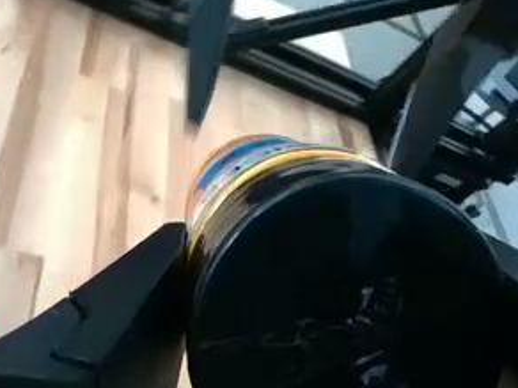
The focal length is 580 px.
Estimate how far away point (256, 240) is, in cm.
7.8
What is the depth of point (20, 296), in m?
0.36
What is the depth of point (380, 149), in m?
0.71
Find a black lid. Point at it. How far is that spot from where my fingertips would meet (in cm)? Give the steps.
Where the fingertips would meet: pixel (320, 245), depth ≈ 11.0 cm
Black lid: pixel (343, 355), depth ≈ 8.0 cm
Forward = object depth − fingertip depth = 8.0 − 11.0 = -3.0 cm
Right of the fingertips ≈ 0.0 cm
Down from the fingertips ≈ 1.0 cm
Straight-line distance = √(forward² + right² + down²) = √((-3.0)² + 0.0² + 1.0²) = 3.2 cm
